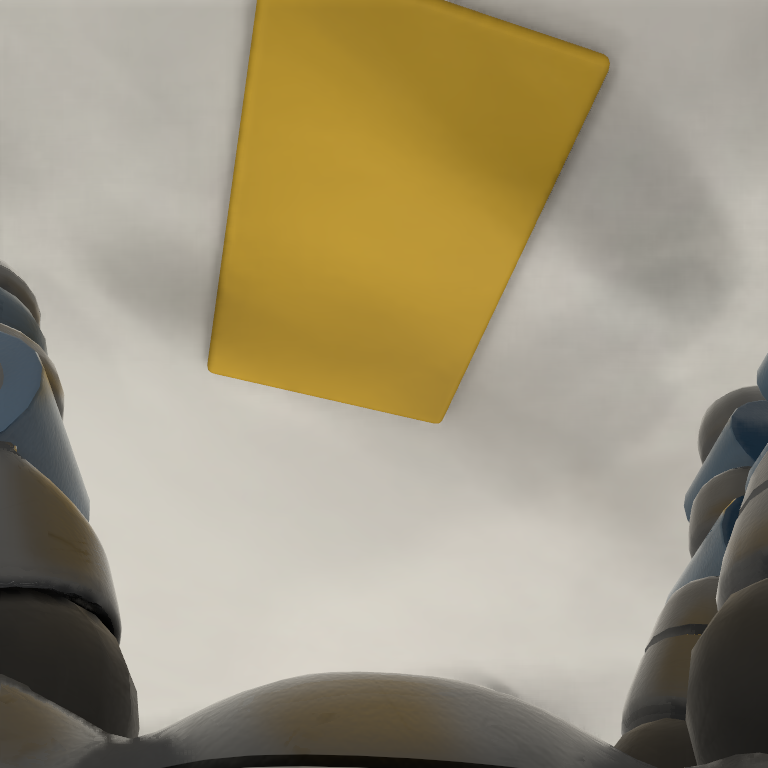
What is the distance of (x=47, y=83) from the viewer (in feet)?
0.385

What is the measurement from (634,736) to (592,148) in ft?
0.322

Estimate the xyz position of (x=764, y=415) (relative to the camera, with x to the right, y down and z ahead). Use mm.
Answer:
(65, 5, 110)

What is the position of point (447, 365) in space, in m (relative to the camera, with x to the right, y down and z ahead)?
(0.015, -0.004, 0.152)

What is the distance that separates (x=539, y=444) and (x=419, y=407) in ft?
0.121

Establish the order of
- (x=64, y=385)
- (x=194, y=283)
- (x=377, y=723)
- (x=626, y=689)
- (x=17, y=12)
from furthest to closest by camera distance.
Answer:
(x=626, y=689) → (x=64, y=385) → (x=194, y=283) → (x=17, y=12) → (x=377, y=723)

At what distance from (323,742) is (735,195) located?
13.1 cm

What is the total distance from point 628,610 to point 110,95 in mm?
217

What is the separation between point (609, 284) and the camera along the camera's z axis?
0.141 meters

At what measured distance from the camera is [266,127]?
0.385 ft

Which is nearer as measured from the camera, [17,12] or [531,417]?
[17,12]

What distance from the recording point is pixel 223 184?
129mm

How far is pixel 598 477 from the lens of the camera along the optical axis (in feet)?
0.595

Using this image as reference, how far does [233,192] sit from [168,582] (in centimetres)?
14.8

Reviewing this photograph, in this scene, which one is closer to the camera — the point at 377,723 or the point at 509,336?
the point at 377,723

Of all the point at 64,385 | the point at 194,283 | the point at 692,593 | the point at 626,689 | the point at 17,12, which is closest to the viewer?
the point at 692,593

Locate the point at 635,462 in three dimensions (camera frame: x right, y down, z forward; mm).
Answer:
(69, 21, 177)

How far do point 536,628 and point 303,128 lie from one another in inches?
7.54

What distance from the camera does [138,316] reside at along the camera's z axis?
0.492 feet

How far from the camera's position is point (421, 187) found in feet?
0.406

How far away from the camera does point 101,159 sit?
0.126m

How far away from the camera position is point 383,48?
10.8cm

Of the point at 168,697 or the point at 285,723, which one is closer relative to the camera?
the point at 285,723
